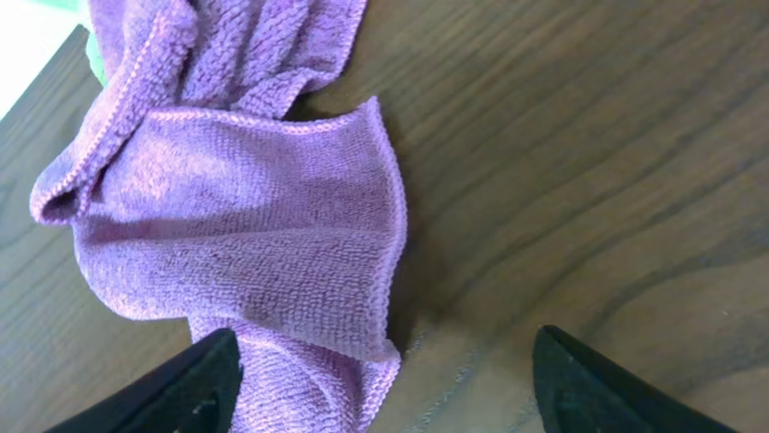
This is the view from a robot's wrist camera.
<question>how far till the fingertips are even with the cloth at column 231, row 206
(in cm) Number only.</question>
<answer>5.5</answer>
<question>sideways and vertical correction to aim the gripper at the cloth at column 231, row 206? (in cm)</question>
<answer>5.4 left, then 1.6 up</answer>
